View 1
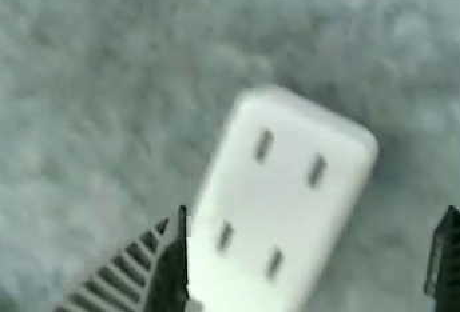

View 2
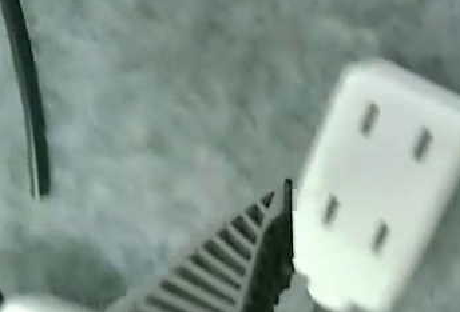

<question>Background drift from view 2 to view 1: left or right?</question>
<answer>left</answer>
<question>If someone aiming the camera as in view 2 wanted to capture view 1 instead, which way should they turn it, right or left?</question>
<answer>right</answer>
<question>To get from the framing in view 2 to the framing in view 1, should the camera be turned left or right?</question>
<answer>right</answer>
